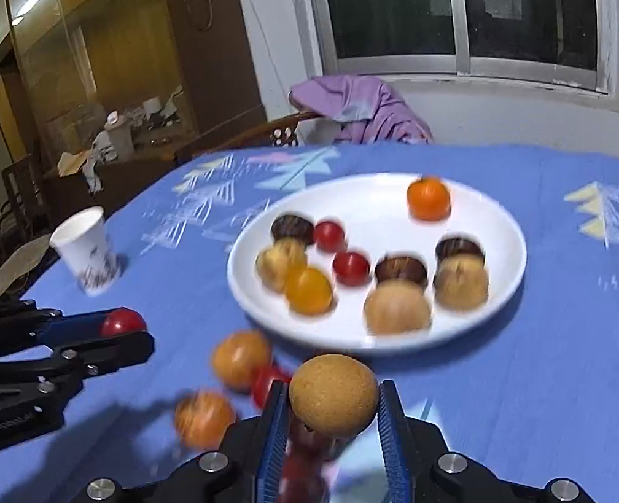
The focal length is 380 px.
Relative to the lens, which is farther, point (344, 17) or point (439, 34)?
point (344, 17)

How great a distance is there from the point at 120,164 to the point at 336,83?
807 mm

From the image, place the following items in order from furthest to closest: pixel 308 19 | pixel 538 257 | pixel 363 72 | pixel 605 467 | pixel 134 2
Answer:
pixel 363 72 → pixel 308 19 → pixel 134 2 → pixel 538 257 → pixel 605 467

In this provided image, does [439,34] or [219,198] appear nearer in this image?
[219,198]

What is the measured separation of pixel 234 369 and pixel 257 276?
0.350 ft

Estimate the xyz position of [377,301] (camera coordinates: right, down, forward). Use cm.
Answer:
(4.5, 3.3, 25.0)

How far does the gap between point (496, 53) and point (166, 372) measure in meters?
1.435

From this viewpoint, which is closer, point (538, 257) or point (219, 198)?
point (538, 257)

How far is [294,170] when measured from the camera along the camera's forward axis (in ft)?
1.851

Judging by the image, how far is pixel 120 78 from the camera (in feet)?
4.315

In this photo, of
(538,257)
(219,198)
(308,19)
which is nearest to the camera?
(538,257)

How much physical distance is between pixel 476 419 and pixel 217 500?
187 mm

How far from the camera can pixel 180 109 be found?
1.266 m

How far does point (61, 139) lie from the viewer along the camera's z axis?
1.626 m

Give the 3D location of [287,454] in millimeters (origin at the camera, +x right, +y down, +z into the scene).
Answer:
(-13, 103, 174)

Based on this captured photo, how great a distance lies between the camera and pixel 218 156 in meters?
0.719

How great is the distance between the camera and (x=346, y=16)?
1.328 metres

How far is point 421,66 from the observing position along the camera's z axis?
130.1 cm

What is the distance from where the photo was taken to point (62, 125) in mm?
1580

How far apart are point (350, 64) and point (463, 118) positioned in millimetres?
519

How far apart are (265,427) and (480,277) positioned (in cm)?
20.7

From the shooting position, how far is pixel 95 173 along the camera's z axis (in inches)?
52.60

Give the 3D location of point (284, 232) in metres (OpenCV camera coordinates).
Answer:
(-0.024, -0.019, 0.371)
